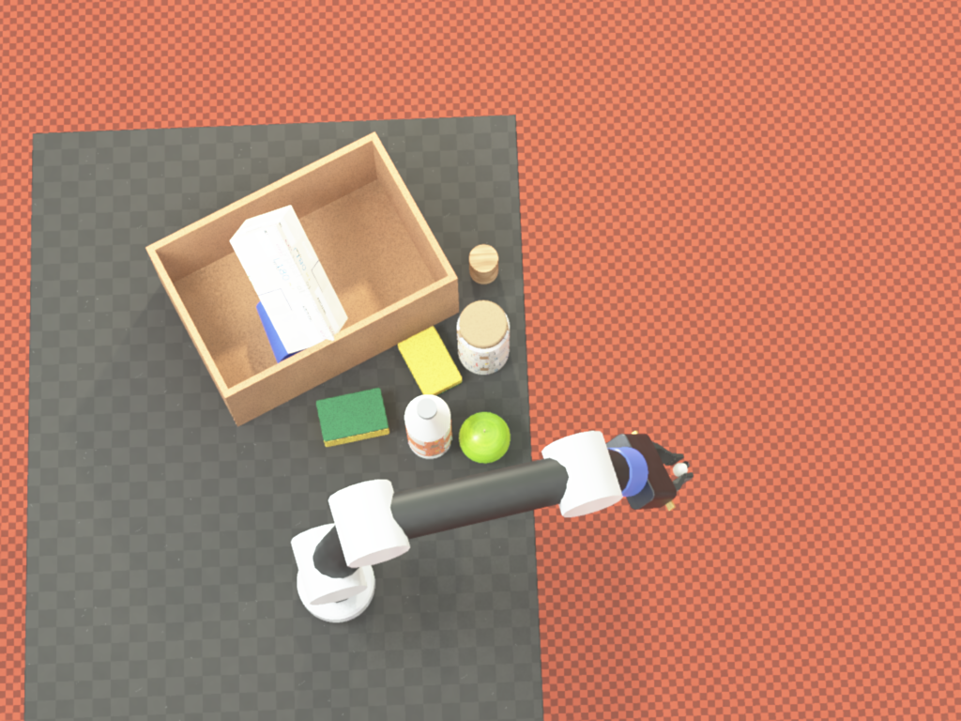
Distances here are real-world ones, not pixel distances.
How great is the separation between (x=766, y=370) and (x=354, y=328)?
128.4cm

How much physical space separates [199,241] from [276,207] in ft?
0.422

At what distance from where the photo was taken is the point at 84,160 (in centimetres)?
361.4

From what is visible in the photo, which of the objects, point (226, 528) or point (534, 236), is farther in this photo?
point (534, 236)

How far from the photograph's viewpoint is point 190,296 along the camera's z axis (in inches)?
139.73

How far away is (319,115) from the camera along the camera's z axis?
4.560m

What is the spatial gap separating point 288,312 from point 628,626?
4.005 ft

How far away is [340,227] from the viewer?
11.739 ft

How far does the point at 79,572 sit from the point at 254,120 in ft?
4.521

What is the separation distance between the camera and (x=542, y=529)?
14.216ft

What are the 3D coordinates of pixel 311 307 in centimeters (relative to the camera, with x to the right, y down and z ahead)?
(-24.4, -7.6, 333.6)

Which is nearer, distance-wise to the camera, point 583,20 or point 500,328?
point 500,328

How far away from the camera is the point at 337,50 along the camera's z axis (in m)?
4.598

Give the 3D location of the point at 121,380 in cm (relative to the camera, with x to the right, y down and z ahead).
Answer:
(-54.6, 3.1, 351.7)

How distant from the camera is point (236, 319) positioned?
353.9cm

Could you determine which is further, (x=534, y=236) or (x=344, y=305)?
(x=534, y=236)

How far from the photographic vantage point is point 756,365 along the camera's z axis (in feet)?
14.491
